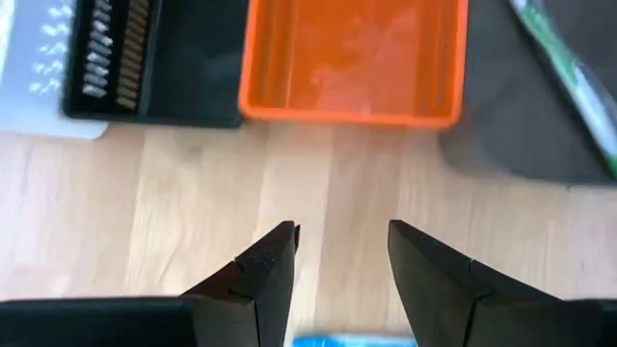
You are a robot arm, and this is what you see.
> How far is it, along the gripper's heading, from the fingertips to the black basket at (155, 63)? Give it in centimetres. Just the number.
15.1
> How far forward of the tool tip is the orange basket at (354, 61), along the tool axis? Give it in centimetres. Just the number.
13.3
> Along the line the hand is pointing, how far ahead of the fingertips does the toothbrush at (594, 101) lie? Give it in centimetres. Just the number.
8.8
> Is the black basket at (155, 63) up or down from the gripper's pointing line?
up
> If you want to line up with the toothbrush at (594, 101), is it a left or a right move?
right
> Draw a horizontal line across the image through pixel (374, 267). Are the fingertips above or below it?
above
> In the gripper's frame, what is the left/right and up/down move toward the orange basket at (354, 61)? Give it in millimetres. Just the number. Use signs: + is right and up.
[19, 57]
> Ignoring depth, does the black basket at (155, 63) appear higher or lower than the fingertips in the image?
higher
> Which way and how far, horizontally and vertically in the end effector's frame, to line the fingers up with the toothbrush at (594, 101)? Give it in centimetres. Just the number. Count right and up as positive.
[15.4, 3.5]
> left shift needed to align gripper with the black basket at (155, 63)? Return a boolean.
true
